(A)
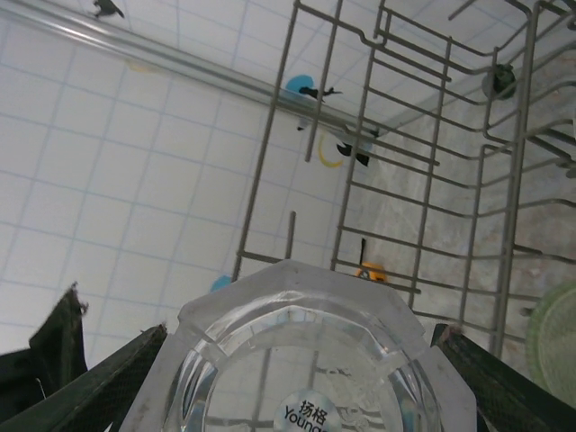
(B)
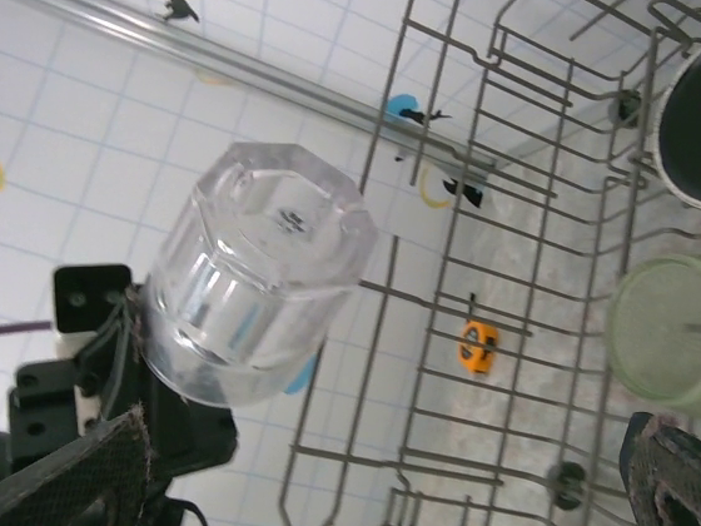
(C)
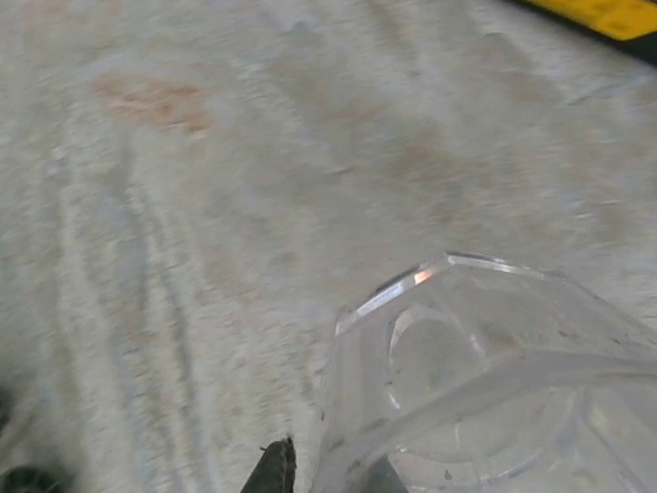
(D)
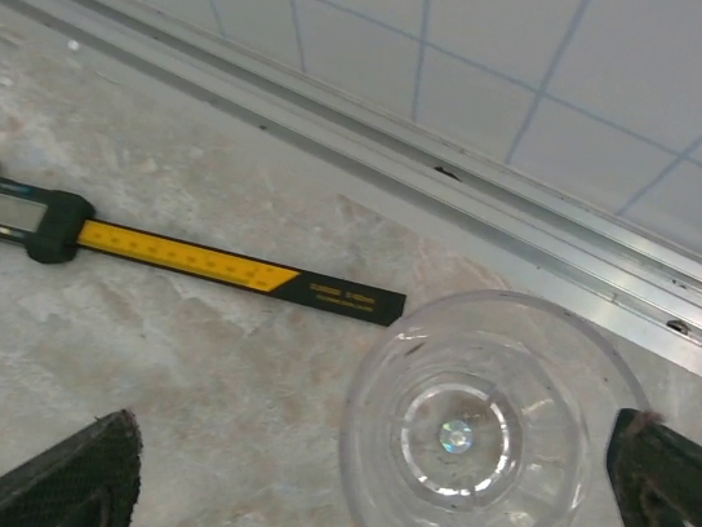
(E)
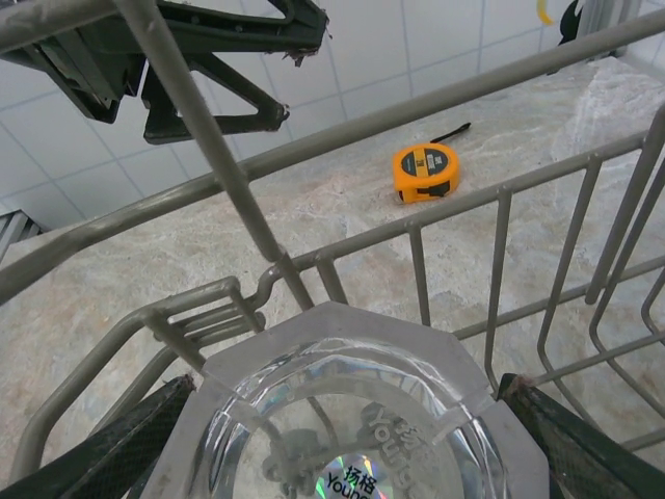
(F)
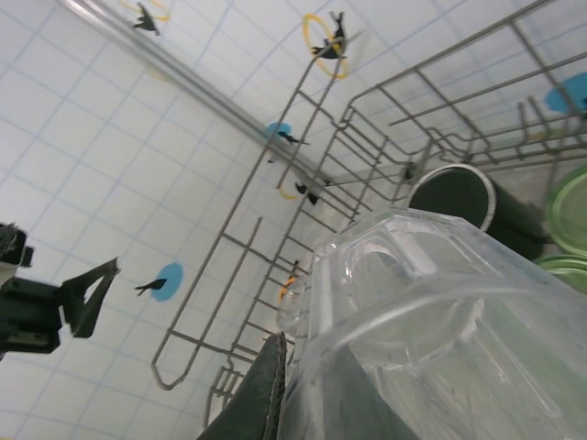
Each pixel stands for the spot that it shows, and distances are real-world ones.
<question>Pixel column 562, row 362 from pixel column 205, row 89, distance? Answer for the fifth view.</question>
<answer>It's about 0.410 m.</answer>
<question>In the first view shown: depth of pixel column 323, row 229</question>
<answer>Pixel column 323, row 229 sits about 0.679 m away.</answer>
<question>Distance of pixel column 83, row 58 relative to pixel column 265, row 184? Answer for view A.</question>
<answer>About 0.359 m, straight-line.</answer>
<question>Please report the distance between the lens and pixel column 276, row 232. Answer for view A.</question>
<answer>Close to 0.651 m.</answer>
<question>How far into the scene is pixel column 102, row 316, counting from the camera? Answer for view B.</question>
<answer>Estimated at 0.283 m.</answer>
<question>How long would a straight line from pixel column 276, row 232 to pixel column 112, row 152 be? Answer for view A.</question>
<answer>Just about 0.308 m.</answer>
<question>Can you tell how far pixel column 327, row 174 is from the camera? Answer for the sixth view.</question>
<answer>Its depth is about 0.861 m.</answer>
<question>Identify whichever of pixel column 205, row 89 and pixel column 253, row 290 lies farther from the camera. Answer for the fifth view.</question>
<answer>Pixel column 205, row 89 is further.</answer>
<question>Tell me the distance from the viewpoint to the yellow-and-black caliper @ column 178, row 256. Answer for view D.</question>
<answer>The camera is 0.241 m from the yellow-and-black caliper @ column 178, row 256.</answer>
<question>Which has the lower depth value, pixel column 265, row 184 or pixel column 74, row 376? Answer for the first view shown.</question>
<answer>Pixel column 74, row 376 sits closer.</answer>
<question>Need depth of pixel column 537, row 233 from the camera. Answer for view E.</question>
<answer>0.306 m, roughly.</answer>
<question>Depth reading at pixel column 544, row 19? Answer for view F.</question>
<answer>Its depth is about 0.327 m.</answer>
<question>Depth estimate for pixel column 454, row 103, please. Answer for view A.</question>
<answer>Looks like 0.453 m.</answer>
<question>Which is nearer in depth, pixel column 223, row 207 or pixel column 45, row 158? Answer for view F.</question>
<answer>The nearer one is pixel column 45, row 158.</answer>
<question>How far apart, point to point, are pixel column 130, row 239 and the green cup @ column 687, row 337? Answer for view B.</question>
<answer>0.638 m</answer>
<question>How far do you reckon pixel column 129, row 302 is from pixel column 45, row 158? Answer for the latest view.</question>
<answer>I get 0.305 m.</answer>
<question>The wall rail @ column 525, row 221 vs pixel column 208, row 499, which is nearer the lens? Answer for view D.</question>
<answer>I'd say pixel column 208, row 499.</answer>
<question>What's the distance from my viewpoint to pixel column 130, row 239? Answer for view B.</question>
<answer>0.655 m, roughly.</answer>
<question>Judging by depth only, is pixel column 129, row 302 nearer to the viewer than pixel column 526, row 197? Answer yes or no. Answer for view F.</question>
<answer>No</answer>
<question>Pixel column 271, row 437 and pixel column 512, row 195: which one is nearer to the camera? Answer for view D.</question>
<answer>Should be pixel column 271, row 437.</answer>
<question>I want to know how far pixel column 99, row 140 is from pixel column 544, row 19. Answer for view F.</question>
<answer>Close to 0.692 m.</answer>
